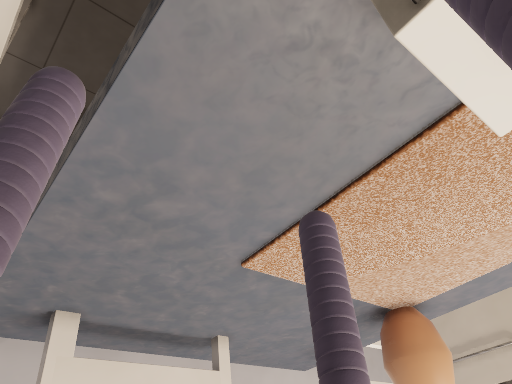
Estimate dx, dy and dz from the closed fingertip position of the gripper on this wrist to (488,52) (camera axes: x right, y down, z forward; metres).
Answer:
(0.156, -0.063, 0.128)

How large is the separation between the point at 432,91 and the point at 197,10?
329 millimetres

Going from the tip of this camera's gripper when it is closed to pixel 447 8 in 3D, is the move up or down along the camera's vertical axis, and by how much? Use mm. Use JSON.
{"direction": "up", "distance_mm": 80}

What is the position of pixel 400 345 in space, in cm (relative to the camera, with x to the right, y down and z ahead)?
(38.3, 40.7, 103.4)

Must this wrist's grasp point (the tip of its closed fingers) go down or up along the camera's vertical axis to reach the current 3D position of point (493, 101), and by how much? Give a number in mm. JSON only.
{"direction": "up", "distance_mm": 38}

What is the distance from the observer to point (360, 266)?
2.918ft

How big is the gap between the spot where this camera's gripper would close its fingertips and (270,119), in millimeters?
404

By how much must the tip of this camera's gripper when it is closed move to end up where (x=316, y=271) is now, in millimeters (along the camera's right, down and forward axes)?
(21, 63, 15)

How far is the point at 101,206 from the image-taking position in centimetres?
63.9

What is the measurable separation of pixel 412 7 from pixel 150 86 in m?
0.323

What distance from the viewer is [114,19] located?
1160 millimetres

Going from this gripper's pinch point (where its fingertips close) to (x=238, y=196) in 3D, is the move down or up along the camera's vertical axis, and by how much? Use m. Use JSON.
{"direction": "down", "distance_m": 0.039}

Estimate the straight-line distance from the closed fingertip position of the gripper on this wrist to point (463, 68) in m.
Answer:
0.205

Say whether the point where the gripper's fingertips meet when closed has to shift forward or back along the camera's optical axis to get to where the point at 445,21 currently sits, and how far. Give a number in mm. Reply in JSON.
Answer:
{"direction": "forward", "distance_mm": 106}

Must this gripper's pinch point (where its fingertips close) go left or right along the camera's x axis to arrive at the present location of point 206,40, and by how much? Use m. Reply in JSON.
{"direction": "left", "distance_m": 0.058}

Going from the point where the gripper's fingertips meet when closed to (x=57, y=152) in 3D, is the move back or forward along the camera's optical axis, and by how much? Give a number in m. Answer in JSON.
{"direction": "back", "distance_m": 0.032}

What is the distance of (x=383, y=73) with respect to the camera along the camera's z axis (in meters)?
0.497

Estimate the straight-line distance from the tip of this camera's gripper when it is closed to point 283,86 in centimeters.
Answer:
37.4

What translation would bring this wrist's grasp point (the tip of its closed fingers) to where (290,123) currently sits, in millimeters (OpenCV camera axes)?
(46, -64, 408)

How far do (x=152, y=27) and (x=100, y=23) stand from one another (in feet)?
2.918
